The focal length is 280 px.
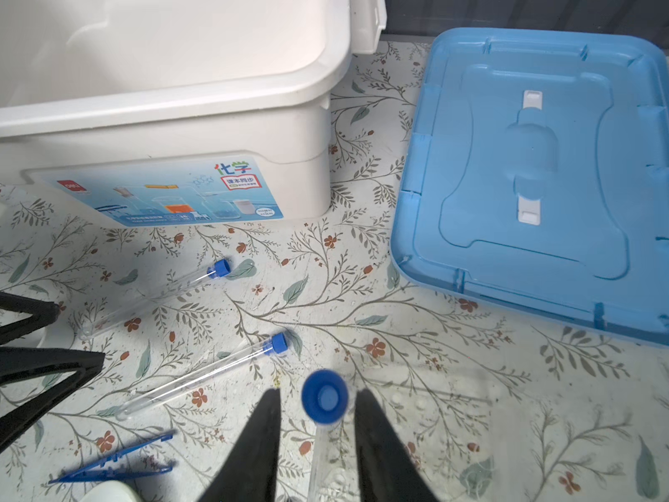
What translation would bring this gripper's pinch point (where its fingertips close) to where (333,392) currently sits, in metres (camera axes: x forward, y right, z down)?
(-0.002, 0.006, -0.005)

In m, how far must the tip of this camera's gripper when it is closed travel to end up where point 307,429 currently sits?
0.16

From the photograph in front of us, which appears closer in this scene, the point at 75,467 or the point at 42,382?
the point at 75,467

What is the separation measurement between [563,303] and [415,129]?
214 millimetres

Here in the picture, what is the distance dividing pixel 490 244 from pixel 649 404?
0.15m

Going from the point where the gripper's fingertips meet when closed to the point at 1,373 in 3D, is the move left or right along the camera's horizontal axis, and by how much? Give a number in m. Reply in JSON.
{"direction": "left", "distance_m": 0.162}

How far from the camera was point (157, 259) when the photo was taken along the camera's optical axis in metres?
0.30

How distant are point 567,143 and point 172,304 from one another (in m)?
0.44

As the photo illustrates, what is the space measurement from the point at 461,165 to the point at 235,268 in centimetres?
26.0

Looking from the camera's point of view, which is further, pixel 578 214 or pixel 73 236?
pixel 73 236

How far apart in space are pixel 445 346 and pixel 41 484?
364mm

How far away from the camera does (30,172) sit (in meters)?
0.20

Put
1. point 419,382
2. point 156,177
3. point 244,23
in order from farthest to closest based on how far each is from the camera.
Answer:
1. point 244,23
2. point 419,382
3. point 156,177

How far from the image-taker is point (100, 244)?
1.027 feet

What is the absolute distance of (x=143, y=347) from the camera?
267mm

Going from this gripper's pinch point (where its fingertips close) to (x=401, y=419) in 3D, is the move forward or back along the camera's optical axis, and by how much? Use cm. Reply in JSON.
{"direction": "forward", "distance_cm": 13.5}

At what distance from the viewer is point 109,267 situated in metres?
0.30

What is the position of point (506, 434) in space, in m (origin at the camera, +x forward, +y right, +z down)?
(0.223, 0.128, 0.129)

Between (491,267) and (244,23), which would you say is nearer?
(491,267)

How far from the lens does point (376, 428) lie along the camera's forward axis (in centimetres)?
7.6

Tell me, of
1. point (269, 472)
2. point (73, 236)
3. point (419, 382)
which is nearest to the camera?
point (269, 472)

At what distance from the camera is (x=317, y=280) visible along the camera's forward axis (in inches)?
10.98

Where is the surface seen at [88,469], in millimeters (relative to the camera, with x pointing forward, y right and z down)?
(231, -210, 175)

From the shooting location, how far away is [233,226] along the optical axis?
12.15 inches

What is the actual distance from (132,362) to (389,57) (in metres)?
0.46

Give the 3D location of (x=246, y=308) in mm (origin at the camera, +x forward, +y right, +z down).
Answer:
(273, -87, 53)

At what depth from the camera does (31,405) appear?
0.16 metres
